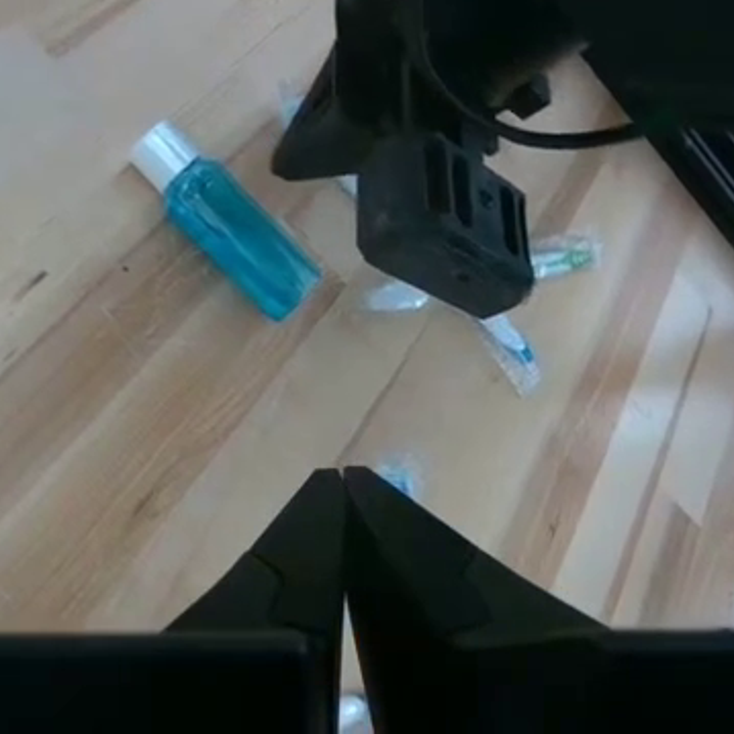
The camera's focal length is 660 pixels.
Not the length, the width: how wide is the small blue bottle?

3.1 centimetres

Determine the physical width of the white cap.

2.1 centimetres

